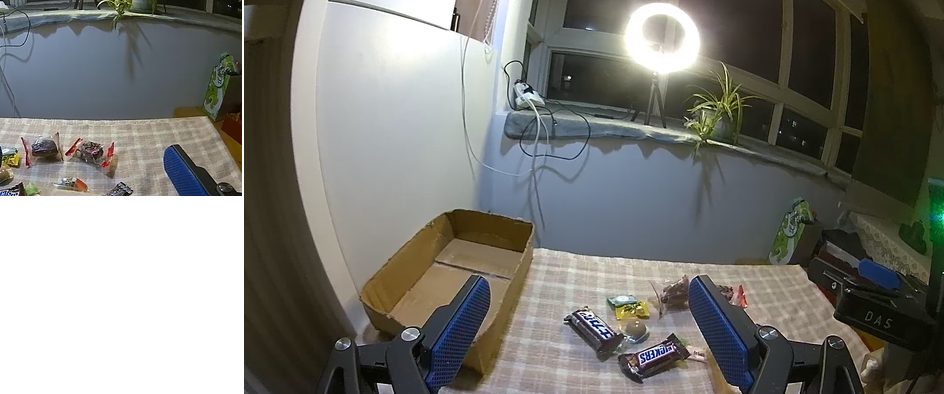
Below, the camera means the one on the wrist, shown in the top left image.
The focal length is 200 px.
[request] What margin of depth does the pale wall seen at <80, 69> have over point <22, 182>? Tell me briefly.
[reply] The pale wall seen at <80, 69> is 20.4 in farther back.
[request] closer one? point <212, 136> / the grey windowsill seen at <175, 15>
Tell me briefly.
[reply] The closer one is point <212, 136>.
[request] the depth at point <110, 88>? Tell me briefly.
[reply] Roughly 33.9 in.
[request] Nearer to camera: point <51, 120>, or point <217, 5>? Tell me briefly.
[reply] Point <51, 120>, I think.
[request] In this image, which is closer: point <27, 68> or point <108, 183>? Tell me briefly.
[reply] Point <108, 183> sits closer.
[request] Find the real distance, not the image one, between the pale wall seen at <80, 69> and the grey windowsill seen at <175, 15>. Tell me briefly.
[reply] 19.2 in or so.
